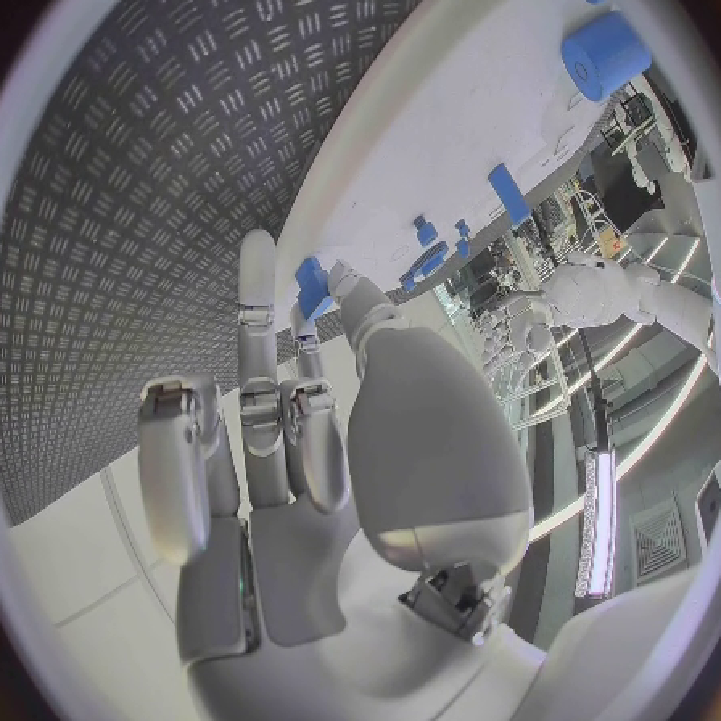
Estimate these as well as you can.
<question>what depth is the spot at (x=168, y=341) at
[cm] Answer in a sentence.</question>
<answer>From the lens, the spot at (x=168, y=341) is about 10.2 cm away.</answer>
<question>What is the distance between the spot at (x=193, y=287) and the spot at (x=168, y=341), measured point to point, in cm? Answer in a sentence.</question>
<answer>From the spot at (x=193, y=287) to the spot at (x=168, y=341) it is 4.3 cm.</answer>
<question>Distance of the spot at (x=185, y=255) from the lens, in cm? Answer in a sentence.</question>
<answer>The spot at (x=185, y=255) sits 6.9 cm from the camera.</answer>
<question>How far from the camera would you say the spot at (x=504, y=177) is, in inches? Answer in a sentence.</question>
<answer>The distance from the camera to the spot at (x=504, y=177) is 4.5 in.</answer>
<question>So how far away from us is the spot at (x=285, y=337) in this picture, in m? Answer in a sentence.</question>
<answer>The range from the camera to the spot at (x=285, y=337) is 0.247 m.</answer>
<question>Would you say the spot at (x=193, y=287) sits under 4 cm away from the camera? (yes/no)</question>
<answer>no</answer>
